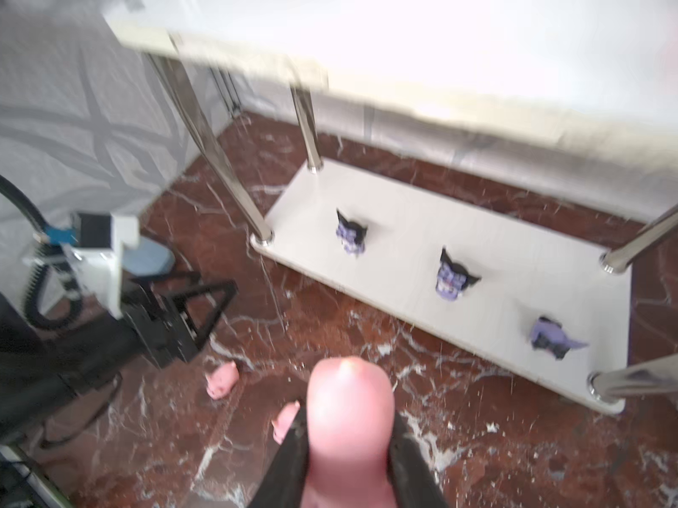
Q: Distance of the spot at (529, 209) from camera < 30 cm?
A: no
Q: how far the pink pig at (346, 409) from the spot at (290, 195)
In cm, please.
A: about 44.3 cm
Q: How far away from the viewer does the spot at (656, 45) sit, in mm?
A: about 129 mm
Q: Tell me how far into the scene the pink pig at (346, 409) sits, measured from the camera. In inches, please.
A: about 3.0 in
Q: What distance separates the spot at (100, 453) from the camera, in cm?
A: about 38.8 cm
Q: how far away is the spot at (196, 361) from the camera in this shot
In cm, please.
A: about 43.6 cm
